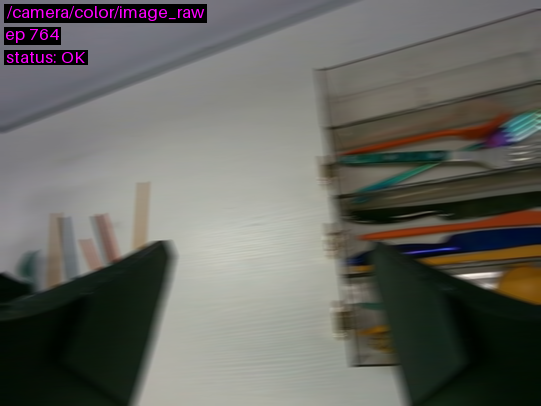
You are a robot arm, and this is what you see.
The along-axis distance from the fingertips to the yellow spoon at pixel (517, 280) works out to 0.06 m.
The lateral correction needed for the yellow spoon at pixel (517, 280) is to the right.
